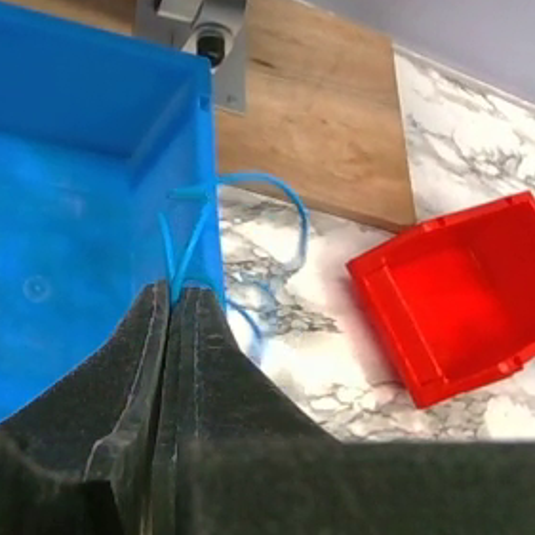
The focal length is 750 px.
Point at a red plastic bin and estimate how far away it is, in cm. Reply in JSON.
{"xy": [476, 290], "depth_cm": 64.9}
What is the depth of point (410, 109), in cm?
73.3
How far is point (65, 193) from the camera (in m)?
0.508
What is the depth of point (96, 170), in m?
0.527
